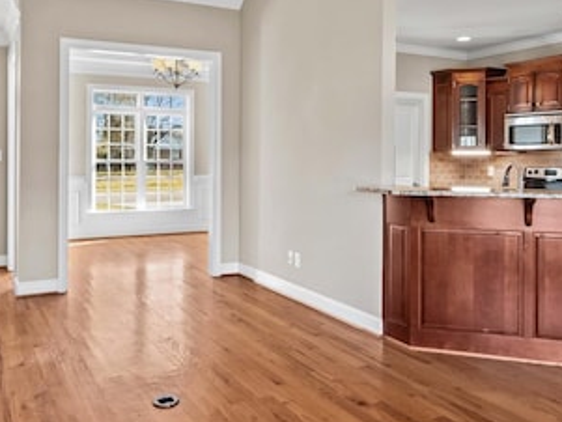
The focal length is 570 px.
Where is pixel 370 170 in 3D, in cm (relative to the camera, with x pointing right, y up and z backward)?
(68, 31, -429)

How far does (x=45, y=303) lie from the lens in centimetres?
505

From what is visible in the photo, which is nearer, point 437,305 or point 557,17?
point 437,305

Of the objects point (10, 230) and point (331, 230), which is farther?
point (10, 230)

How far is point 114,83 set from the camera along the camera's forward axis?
866 centimetres

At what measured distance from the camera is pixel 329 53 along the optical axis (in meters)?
4.60

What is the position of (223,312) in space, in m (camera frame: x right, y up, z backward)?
(-0.48, -0.82, -4.79)

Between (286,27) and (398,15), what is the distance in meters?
1.37

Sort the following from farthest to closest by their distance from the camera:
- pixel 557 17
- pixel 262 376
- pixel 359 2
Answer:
pixel 557 17 > pixel 359 2 > pixel 262 376

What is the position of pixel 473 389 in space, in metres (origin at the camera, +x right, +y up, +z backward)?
(1.07, -0.98, -3.29)

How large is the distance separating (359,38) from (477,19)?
2.33 m

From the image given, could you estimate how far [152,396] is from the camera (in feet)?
10.4

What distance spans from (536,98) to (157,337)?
16.7ft

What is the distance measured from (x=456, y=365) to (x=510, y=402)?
0.56 meters

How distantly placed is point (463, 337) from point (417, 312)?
33 centimetres

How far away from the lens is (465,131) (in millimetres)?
7255

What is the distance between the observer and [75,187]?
8552 millimetres

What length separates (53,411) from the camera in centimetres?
297

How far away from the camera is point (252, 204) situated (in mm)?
5990

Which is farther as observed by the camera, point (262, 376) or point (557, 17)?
point (557, 17)

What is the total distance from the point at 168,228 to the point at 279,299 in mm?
4483

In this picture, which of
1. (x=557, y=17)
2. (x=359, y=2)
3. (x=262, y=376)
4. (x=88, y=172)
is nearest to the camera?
(x=262, y=376)

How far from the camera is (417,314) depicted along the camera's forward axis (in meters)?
3.97
